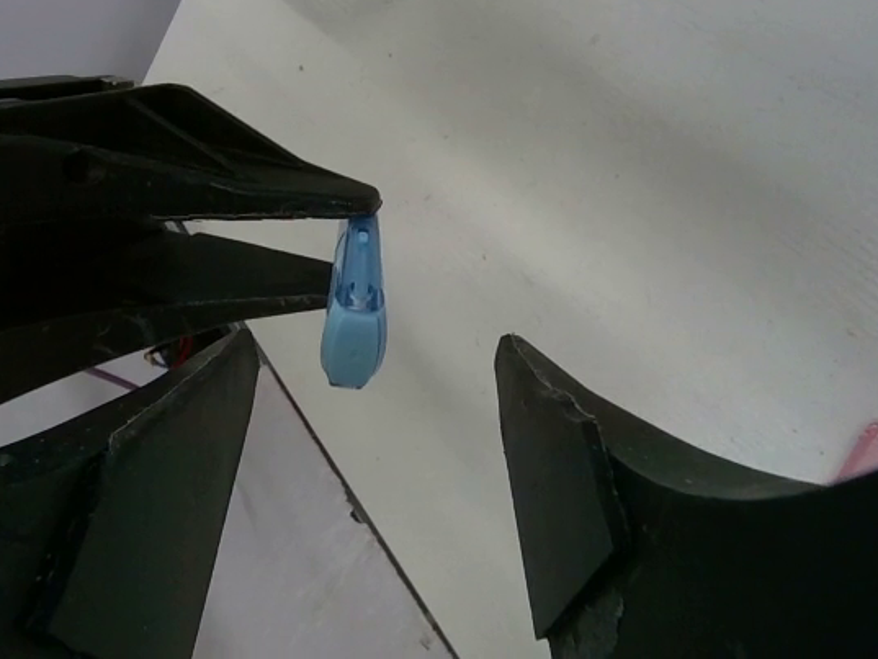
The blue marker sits 6 inches from the camera.
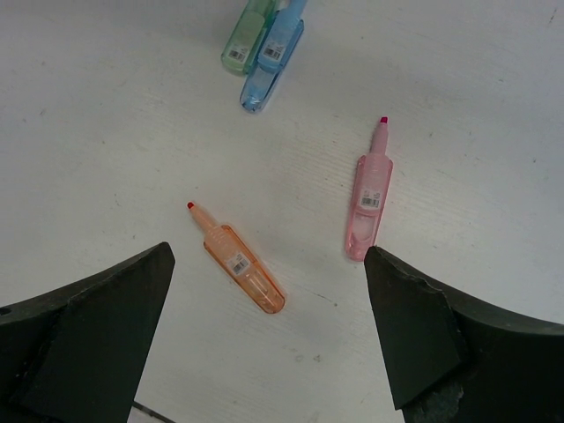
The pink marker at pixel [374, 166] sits 11 inches from the camera.
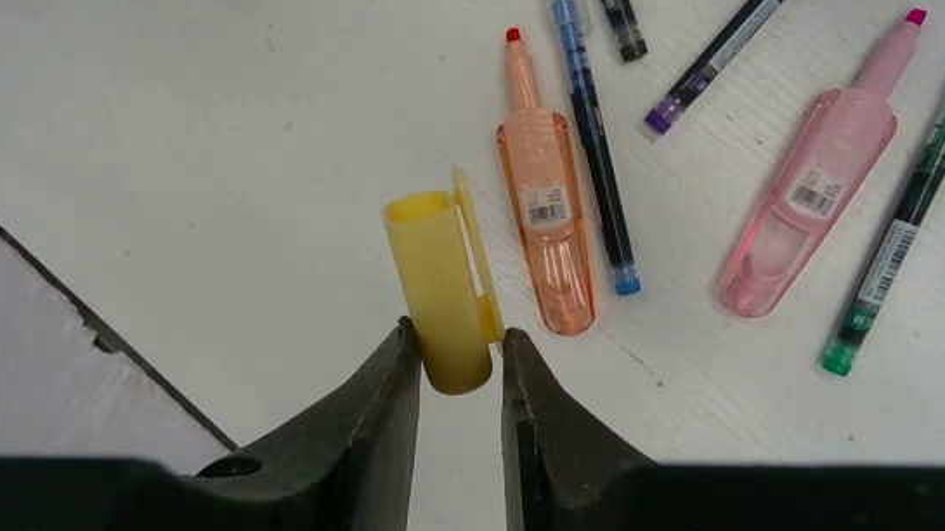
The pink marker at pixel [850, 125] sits 9 inches from the camera.
